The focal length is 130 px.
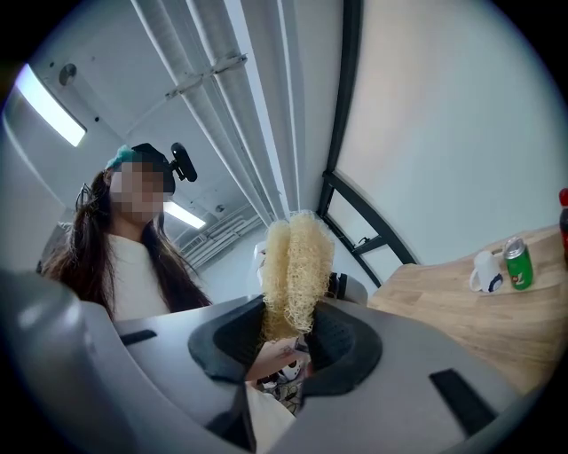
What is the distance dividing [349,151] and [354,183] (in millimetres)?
320

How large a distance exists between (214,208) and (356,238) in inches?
104.28

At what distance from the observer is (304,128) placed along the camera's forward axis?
2.429ft

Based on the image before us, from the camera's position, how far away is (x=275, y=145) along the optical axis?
942 millimetres

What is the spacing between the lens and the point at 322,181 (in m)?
1.47

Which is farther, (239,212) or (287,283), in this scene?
(239,212)

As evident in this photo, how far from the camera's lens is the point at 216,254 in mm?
3047

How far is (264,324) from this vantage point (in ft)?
0.30

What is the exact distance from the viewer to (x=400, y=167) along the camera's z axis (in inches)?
25.53

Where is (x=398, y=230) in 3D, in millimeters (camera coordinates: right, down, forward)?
(974, 18, 964)

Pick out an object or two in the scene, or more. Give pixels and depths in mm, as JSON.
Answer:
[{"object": "scrubber", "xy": [295, 270], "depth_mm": 95}]

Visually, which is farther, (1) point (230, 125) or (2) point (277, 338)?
(1) point (230, 125)

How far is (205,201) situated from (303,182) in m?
1.99

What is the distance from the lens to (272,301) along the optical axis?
0.09 m

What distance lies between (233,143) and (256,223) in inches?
88.54

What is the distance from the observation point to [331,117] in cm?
75.9

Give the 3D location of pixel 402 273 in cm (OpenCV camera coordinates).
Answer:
(70.6, 27.0, 63.7)

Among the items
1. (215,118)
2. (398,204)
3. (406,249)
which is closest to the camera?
(215,118)
